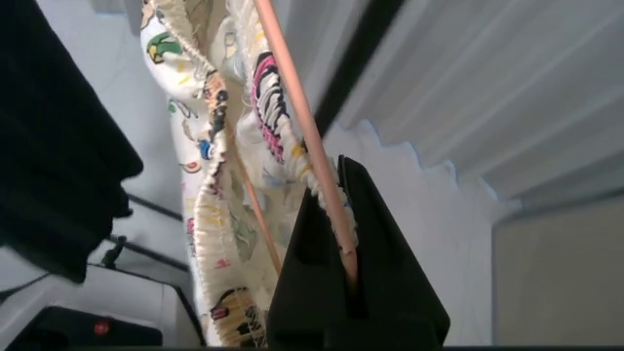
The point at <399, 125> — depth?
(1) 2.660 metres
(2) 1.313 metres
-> 2
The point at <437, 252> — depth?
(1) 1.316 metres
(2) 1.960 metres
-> 1
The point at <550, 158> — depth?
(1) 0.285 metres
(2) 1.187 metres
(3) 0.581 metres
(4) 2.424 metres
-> 2
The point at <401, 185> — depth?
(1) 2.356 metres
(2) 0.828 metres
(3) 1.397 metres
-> 3
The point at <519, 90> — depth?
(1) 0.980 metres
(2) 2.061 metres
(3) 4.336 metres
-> 1
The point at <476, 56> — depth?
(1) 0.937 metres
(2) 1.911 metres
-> 1
